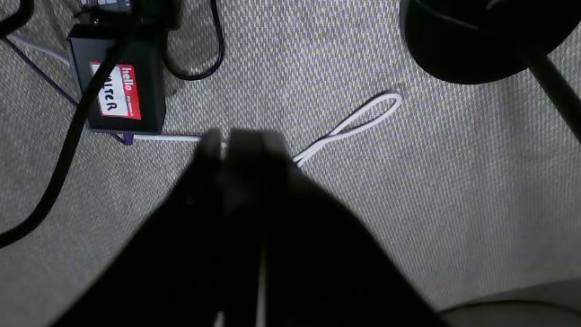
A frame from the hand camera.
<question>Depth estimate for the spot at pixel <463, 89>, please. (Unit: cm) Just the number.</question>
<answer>68.1</answer>
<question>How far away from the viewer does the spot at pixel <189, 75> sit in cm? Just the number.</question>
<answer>63.5</answer>
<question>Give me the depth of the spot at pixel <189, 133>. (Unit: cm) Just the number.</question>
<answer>69.0</answer>
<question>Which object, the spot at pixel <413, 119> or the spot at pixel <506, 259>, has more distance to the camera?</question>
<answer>spot at pixel <506, 259></answer>
